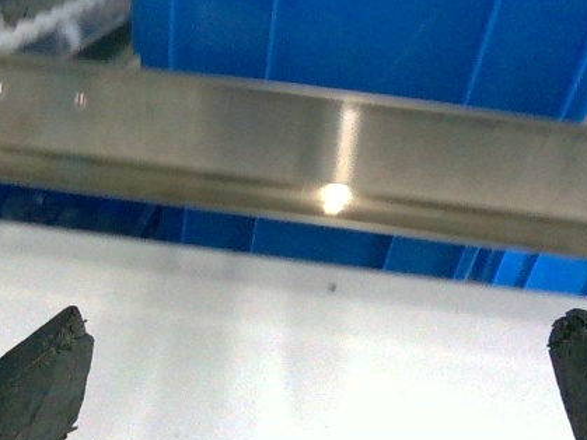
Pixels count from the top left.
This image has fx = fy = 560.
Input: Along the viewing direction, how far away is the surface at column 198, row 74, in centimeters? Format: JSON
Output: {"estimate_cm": 34.7}
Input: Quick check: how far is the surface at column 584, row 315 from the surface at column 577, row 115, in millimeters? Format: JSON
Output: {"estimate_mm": 325}
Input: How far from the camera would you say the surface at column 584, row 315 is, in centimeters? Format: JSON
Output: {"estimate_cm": 9.8}
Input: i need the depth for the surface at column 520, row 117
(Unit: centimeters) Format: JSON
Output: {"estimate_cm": 34.8}
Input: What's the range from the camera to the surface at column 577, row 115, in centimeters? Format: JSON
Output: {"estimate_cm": 37.9}
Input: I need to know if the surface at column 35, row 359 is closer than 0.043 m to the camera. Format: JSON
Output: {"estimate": false}
